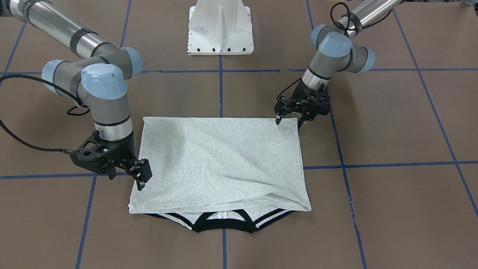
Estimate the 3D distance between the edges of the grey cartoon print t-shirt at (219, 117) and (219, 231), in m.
0.371
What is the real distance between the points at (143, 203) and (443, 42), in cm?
136.6
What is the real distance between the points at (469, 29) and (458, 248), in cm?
97.9
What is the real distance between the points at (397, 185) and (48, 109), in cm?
121.1
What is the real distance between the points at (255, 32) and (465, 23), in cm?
97.2
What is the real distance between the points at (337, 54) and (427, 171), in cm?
53.2
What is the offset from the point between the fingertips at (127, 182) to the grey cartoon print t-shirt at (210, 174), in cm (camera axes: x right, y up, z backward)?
21.2, 0.6, -10.9
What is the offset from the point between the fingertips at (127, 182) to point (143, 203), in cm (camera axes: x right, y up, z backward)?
2.2, -7.0, -5.7
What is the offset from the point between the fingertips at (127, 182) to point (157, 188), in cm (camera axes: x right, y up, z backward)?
5.2, -3.3, -9.1
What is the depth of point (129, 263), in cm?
71.0
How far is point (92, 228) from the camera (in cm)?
74.7
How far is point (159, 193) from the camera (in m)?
0.781
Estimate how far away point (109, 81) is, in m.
0.492
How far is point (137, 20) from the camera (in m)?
1.086
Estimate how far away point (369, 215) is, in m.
0.791
